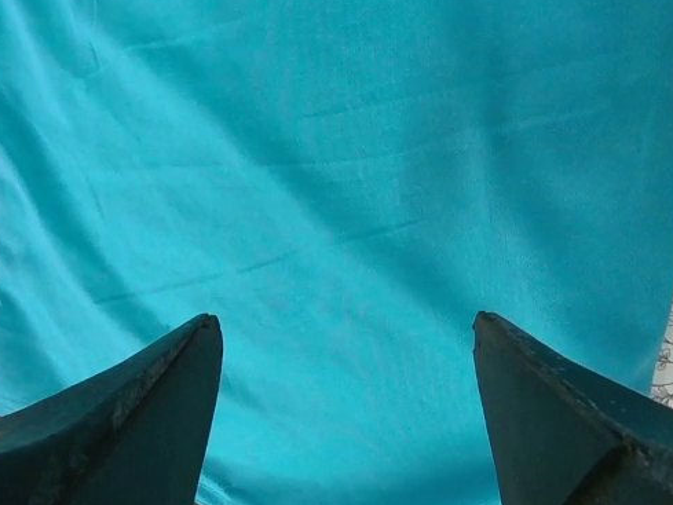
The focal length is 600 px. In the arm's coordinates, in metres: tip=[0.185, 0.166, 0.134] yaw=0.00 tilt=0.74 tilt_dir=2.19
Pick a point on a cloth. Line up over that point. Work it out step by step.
Cloth: pixel (337, 121)
Going straight down, the gripper lands at: (487, 219)
Gap right in the image ~ -0.073 m
Gap up in the image ~ 0.039 m
Image right, in the arm's axes = (cos(yaw), sin(yaw)) = (cos(0.00), sin(0.00)) = (1.000, 0.000)
Image up, in the arm's axes = (-sin(yaw), cos(yaw)) = (0.000, 1.000)
Move = gap right * image right + gap up * image up = -0.073 * (1.000, 0.000) + 0.039 * (0.000, 1.000) = (-0.073, 0.039) m
Target = tip + move = (0.185, 0.166) + (-0.073, 0.039) = (0.112, 0.205) m
Length of the move = sqrt((-0.073)**2 + 0.039**2) = 0.083 m
Lined up already (within 0.02 m)? 0.083 >= 0.02, so no
